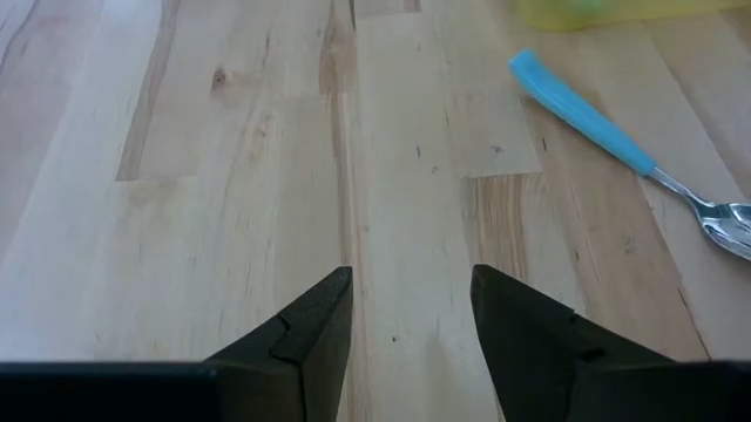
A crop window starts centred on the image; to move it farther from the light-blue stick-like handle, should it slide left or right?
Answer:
left
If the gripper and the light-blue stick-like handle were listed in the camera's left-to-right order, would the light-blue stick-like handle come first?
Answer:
no
